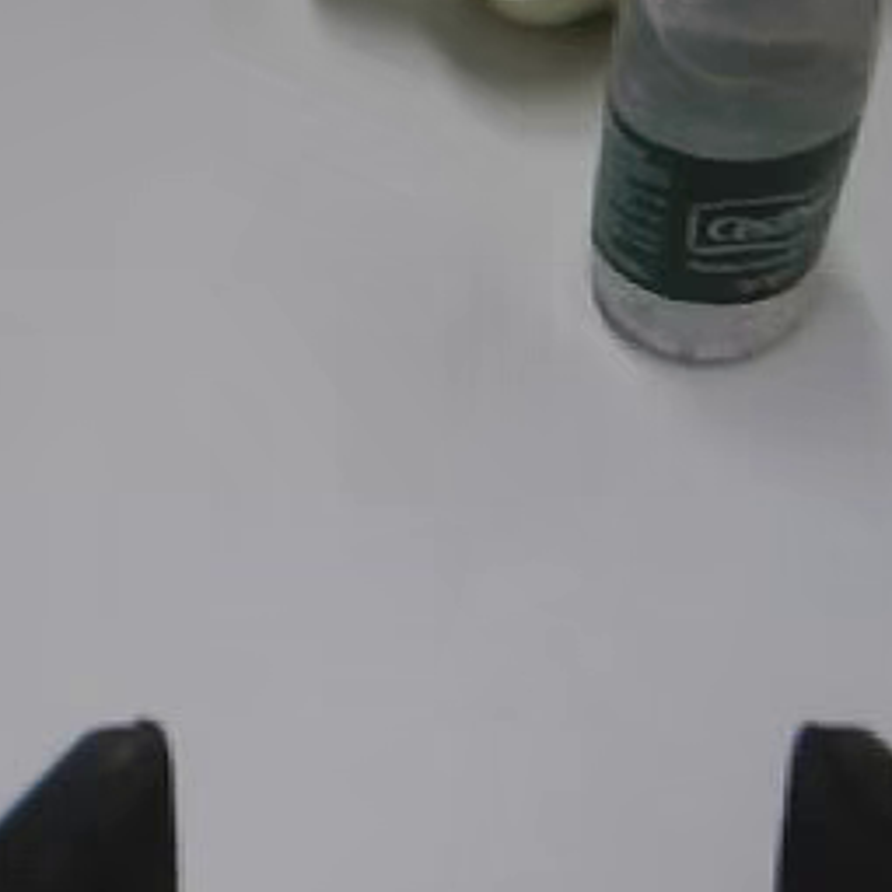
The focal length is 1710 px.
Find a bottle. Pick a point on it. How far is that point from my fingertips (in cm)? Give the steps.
Where the fingertips would meet: pixel (466, 841), depth ≈ 12.0 cm
Bottle: pixel (750, 12), depth ≈ 36.8 cm
Ahead = object depth - fingertip depth = 36.8 - 12.0 = 24.8 cm
Right of the fingertips ≈ 6.5 cm
Down from the fingertips ≈ -11.2 cm
Straight-line distance = √(ahead² + right² + down²) = √(24.8² + 6.5² + (-11.2)²) = 28.0 cm
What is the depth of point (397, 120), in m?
0.508
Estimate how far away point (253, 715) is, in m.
0.387
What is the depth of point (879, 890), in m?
0.094
